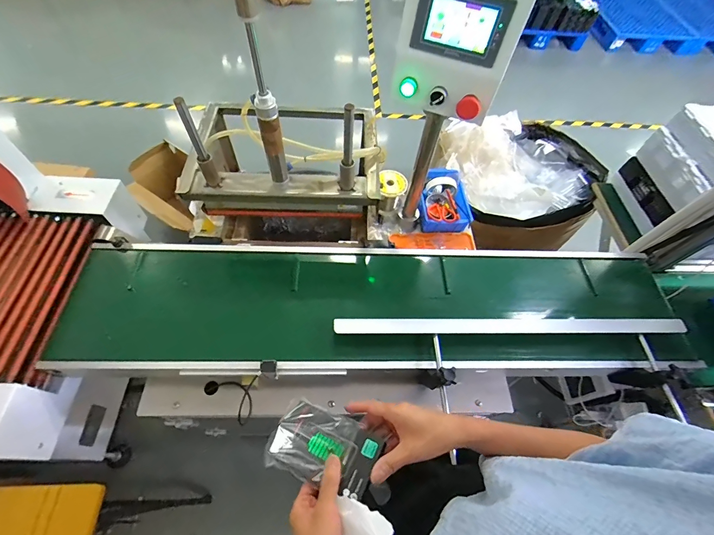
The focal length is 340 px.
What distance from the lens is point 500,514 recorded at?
0.279m

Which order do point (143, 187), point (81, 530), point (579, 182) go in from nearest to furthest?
point (81, 530) < point (579, 182) < point (143, 187)

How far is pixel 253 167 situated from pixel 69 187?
1.484 ft

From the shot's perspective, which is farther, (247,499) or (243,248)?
(247,499)

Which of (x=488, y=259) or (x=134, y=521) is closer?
(x=488, y=259)

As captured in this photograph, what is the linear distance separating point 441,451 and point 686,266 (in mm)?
998

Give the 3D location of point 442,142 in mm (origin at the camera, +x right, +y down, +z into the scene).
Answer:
(356, -520, 1401)

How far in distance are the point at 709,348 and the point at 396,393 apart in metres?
0.783

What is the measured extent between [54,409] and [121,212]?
48.3cm

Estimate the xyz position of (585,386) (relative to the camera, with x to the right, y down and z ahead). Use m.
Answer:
(0.692, 0.361, 1.020)

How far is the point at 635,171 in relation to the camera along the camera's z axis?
102.3 cm

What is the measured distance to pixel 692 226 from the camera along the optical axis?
32.01 inches

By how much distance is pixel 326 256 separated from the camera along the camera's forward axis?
0.829 metres

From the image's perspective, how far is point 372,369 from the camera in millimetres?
707

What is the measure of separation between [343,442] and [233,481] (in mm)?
1067

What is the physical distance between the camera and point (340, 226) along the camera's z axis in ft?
3.855

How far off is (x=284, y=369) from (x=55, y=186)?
75.5 cm

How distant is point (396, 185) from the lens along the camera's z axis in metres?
0.945

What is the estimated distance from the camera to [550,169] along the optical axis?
1348 millimetres

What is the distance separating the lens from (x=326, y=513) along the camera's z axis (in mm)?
372

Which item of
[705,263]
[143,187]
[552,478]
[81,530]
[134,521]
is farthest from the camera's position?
[143,187]

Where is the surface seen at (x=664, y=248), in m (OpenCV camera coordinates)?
(0.810, -0.050, 0.886)

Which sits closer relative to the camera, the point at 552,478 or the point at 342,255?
the point at 552,478
